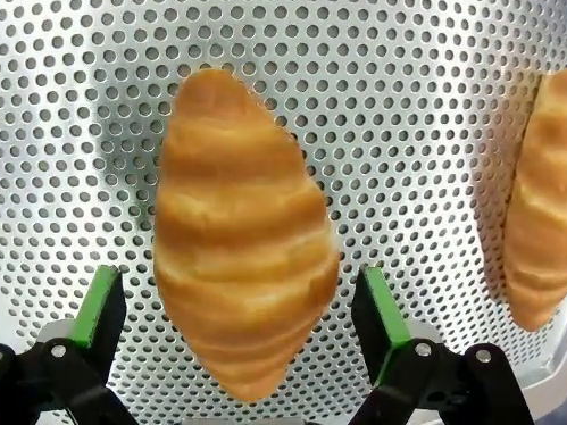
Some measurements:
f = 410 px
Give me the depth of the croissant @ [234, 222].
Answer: approximately 12.6 centimeters
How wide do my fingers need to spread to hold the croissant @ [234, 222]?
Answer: approximately 6.2 centimeters
